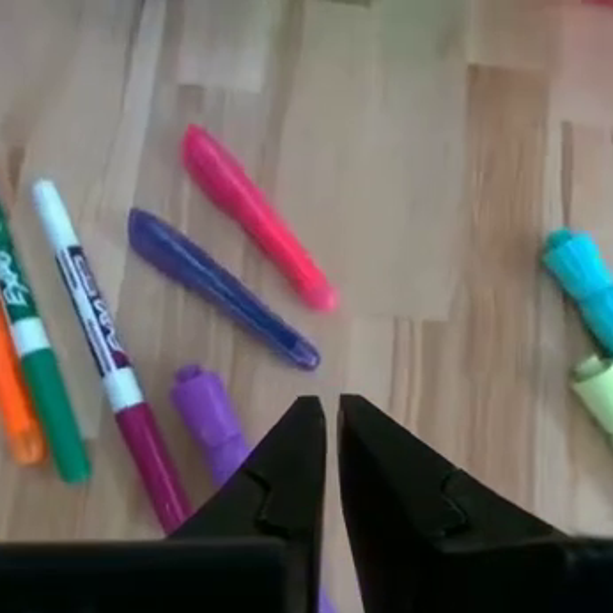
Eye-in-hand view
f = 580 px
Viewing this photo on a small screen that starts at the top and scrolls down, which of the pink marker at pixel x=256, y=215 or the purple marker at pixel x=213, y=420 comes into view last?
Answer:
the purple marker
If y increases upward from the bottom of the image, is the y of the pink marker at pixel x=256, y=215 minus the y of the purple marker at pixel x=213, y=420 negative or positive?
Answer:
positive
